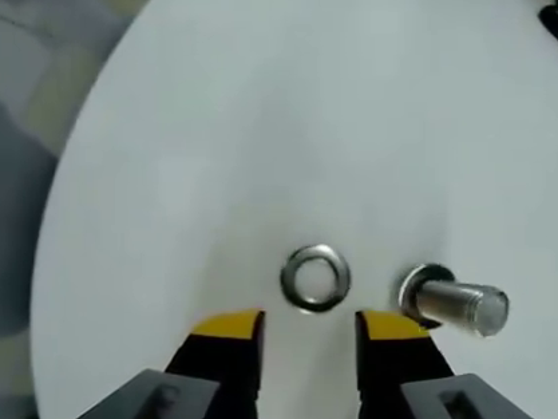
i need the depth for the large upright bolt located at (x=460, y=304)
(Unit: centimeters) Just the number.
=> 8.3
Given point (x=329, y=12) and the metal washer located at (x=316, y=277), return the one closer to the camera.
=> metal washer located at (x=316, y=277)
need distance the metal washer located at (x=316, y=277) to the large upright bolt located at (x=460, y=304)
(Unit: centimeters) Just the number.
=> 7.4
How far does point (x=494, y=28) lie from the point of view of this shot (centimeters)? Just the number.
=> 16.2
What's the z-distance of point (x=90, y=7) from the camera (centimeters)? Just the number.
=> 16.0
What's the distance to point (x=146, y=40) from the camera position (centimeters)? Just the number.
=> 18.2
